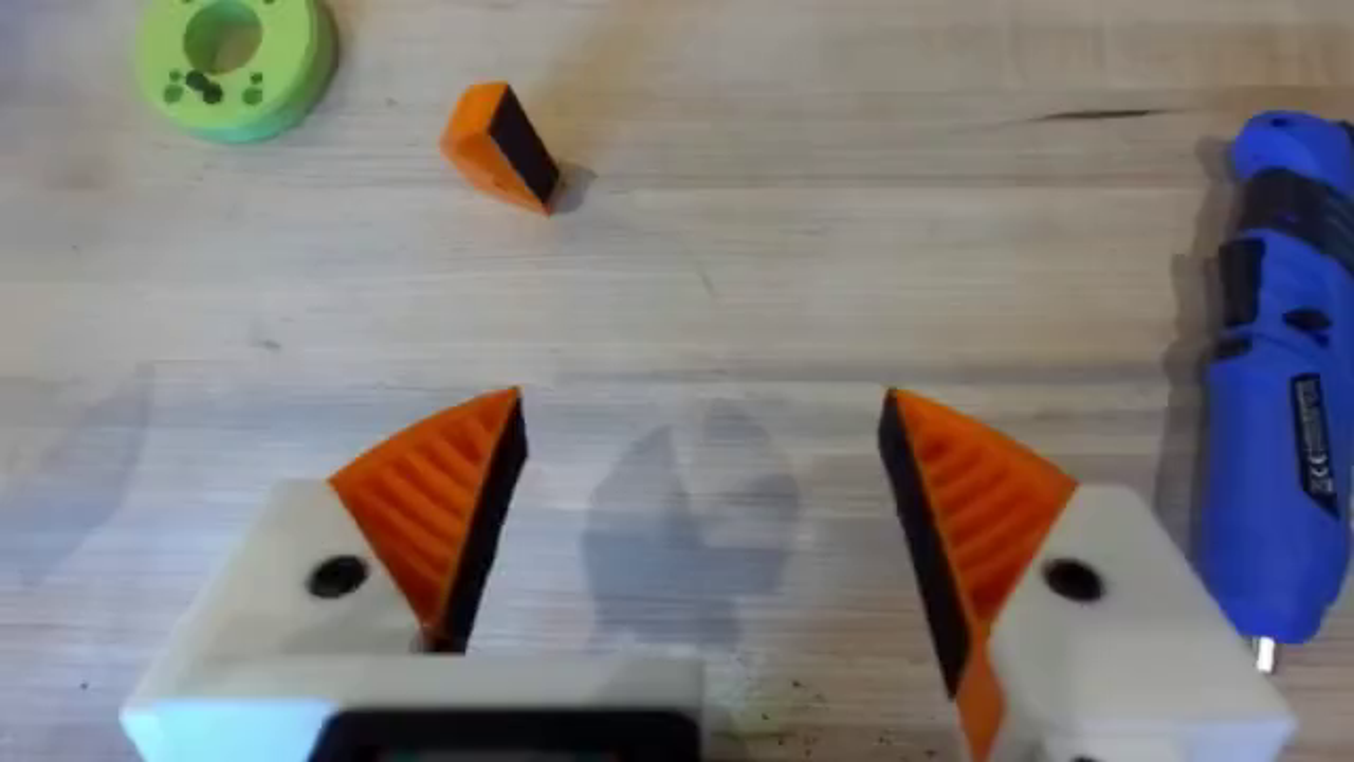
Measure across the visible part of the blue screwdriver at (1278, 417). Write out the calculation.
True size ≈ 20.3 cm
Edges: (1263, 637), (1299, 113)
Apparent size = √((1299 - 1263)² + (637 - 113)²) = 525 px
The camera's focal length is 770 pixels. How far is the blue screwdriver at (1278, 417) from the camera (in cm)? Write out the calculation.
Distance from the camera = focal length × true size / apparent size = 770 × 20.3 / 525 = 29.8 cm
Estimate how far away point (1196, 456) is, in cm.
31.9
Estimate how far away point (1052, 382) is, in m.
0.328
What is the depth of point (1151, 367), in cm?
32.6
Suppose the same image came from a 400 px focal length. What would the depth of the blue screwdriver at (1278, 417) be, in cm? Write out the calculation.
Distance from the camera = focal length × true size / apparent size = 400 × 20.3 / 525 = 15.5 cm
